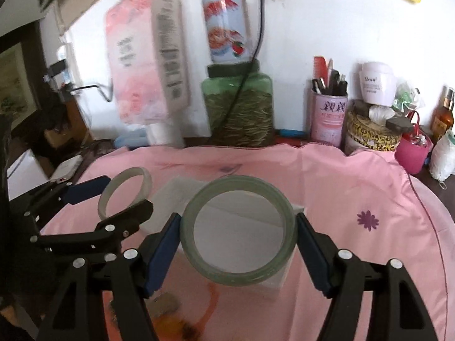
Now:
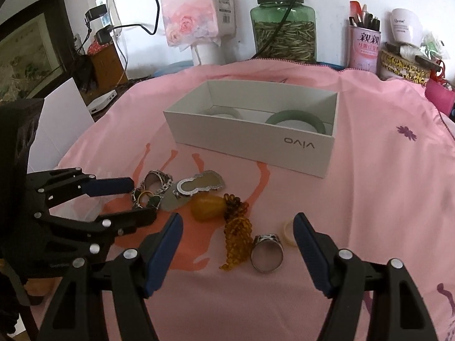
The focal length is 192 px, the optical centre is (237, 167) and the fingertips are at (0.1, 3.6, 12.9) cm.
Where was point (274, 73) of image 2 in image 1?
[228, 161]
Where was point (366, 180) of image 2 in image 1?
[309, 296]
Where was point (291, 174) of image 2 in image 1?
[239, 295]
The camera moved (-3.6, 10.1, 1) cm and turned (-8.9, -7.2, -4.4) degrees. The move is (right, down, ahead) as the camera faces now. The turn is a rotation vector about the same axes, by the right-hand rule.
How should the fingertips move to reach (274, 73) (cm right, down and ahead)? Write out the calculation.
In image 1: (228, 161)
Lens distortion: too large to triangulate
Estimated depth ≈ 28.8 cm
Right of the camera ≈ 6.2 cm
Down from the camera ≈ -15.8 cm
From the fingertips = (right, down, depth) - fingertips = (6.2, -15.8, 28.8) - (0.1, 3.6, 12.9) = (6.1, -19.4, 15.9) cm
If I closed now, would that point be between the fingertips? no
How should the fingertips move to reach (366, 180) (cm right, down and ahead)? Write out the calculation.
In image 1: (309, 296)
Lens distortion: too large to triangulate
Estimated depth ≈ 15.0 cm
Right of the camera ≈ 12.1 cm
Down from the camera ≈ 1.2 cm
From the fingertips = (right, down, depth) - fingertips = (12.1, 1.2, 15.0) - (0.1, 3.6, 12.9) = (12.0, -2.4, 2.1) cm
If I closed now, would that point be between the fingertips? no
